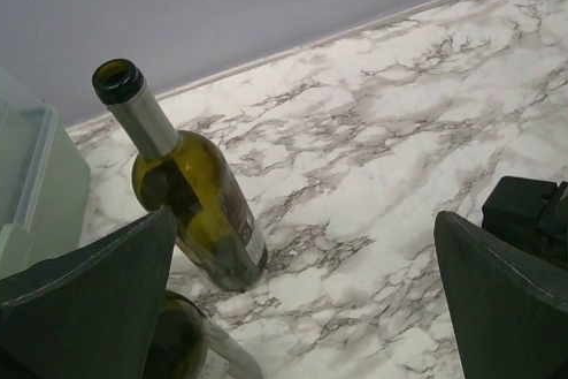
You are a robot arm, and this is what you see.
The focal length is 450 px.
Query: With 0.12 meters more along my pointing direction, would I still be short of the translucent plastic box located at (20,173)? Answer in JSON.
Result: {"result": true}
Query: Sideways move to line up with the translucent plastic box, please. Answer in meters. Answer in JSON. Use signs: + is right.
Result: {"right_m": -0.297}
